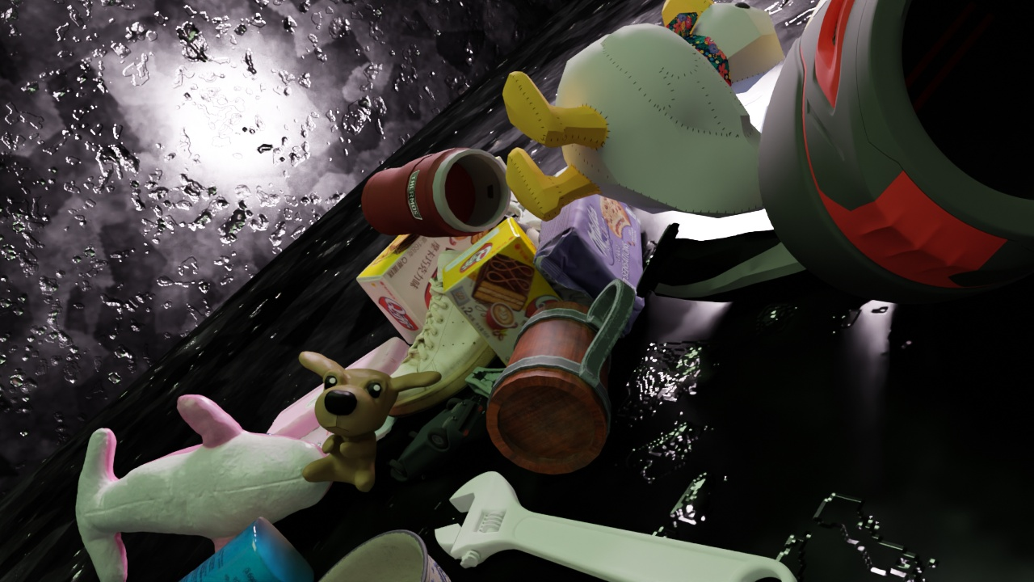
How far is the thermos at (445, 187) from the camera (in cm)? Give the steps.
Edges: (361, 197), (511, 192)
Physical span parallel to the image plane ≈ 15.6 cm
Apparent span = √((511 − 361)² + (197 − 192)²) = 150 px
Focal length ≈ 740 px
Distance from the camera = focal length × physical span ÷ apparent span = 740 × 15.6 ÷ 150 = 77.0 cm
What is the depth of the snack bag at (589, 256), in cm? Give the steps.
Edges: (589, 196), (589, 304)
Physical span parallel to the image plane ≈ 9.7 cm
Apparent span = 304 − 196 = 108 px
Distance from the camera = focal length × physical span ÷ apparent span = 740 × 9.7 ÷ 108 = 66.5 cm
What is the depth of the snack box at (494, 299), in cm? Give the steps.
Edges: (444, 266), (514, 349)
Physical span parallel to the image plane ≈ 9.6 cm
Apparent span = √((514 − 444)² + (349 − 266)²) = 109 px
Distance from the camera = focal length × physical span ÷ apparent span = 740 × 9.6 ÷ 109 = 65.2 cm
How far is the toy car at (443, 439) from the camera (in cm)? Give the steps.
Edges: (393, 479), (481, 398)
Physical span parallel to the image plane ≈ 9.8 cm
Apparent span = √((481 − 393)² + (479 − 398)²) = 120 px
Distance from the camera = focal length × physical span ÷ apparent span = 740 × 9.8 ÷ 120 = 60.4 cm
